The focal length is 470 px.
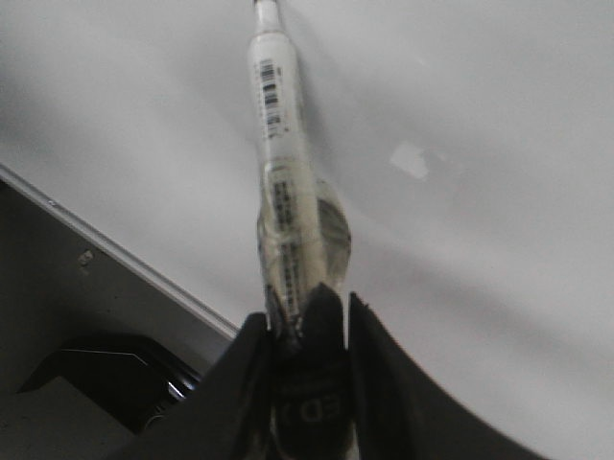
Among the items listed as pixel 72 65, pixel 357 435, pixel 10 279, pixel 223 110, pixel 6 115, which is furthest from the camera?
pixel 10 279

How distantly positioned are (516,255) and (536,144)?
39 millimetres

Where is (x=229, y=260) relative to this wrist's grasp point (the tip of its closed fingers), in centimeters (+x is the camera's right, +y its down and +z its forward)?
(-4.2, -1.1, 12.5)

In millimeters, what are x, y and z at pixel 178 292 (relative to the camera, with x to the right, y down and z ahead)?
(-85, 47, 302)

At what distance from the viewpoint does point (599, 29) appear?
0.112 m

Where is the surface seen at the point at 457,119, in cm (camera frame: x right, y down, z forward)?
(4.3, -3.0, 13.9)

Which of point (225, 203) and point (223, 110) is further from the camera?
point (225, 203)

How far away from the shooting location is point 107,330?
0.952 m

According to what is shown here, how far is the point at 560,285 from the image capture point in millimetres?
152

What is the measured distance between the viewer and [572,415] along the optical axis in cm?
18.1

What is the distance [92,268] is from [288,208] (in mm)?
860

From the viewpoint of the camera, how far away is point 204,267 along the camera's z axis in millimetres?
261

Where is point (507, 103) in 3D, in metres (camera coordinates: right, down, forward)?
(0.054, -0.032, 0.130)

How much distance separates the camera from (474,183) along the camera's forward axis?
147 millimetres

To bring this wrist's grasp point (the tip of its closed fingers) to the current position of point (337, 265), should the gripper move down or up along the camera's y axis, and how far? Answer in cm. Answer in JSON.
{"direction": "up", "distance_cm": 2.0}

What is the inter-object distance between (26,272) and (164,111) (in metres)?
0.894

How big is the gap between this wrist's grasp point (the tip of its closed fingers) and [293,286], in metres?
0.019

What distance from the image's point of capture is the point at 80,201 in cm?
29.7

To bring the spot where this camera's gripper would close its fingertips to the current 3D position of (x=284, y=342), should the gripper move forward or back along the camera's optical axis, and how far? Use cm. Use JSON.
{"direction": "back", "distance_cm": 1.9}

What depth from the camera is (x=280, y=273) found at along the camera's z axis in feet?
0.361

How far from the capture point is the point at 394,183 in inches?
6.36

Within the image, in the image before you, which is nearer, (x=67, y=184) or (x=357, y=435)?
(x=357, y=435)

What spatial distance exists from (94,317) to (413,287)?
0.909m

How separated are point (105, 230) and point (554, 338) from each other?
261 millimetres

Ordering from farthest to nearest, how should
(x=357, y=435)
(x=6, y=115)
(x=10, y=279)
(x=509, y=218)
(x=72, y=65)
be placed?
(x=10, y=279) > (x=6, y=115) > (x=72, y=65) > (x=509, y=218) > (x=357, y=435)

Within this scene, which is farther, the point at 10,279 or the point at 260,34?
the point at 10,279

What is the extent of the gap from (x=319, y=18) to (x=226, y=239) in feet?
0.401
